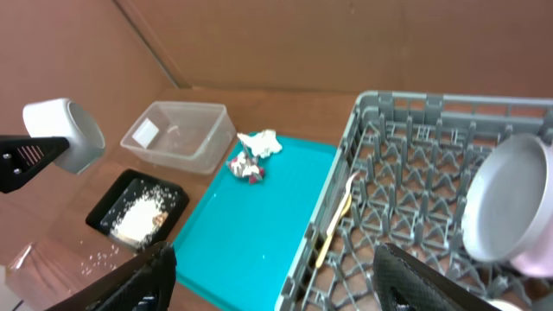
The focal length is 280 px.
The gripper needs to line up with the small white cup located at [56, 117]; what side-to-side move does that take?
It's 12.2in to the left.

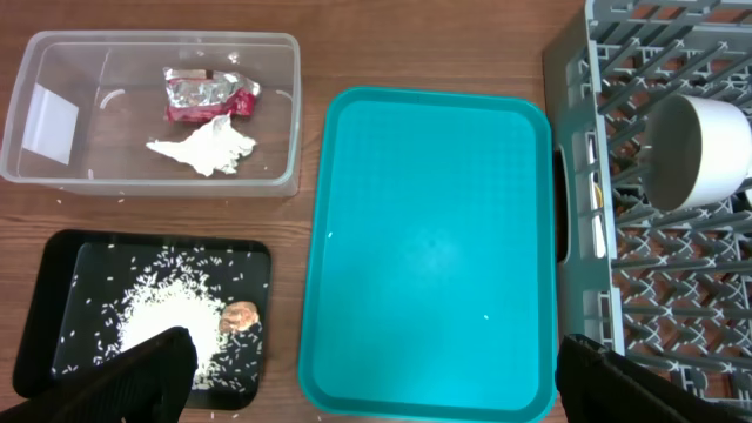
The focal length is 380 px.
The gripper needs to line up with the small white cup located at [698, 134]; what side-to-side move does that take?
It's 11.2in to the right.

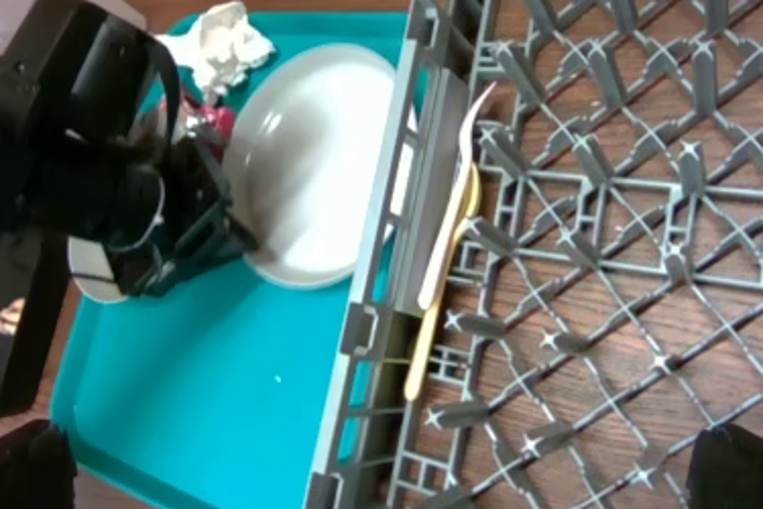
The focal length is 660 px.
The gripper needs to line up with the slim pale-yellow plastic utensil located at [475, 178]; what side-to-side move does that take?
It's 2.3in to the right.

